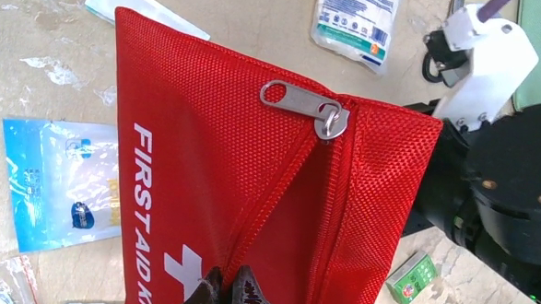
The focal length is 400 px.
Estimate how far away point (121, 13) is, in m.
0.156
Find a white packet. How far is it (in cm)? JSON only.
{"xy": [358, 5], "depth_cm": 35.4}
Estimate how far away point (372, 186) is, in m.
0.116
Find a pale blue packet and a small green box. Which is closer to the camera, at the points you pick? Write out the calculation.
Pale blue packet: at (62, 153), depth ≈ 28.3 cm
Small green box: at (415, 274), depth ≈ 43.9 cm
Compare the depths: 28.3 < 43.9
Closer: pale blue packet
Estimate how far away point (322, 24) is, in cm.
34.5
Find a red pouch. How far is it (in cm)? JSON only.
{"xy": [273, 199], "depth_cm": 11.8}
